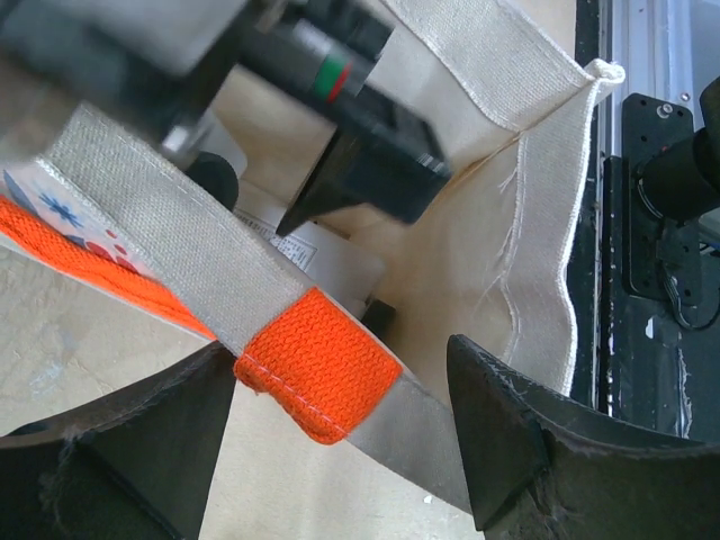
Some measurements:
How far sideways must you move the gripper to be aligned with the canvas bag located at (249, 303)? 2.3 centimetres to the left
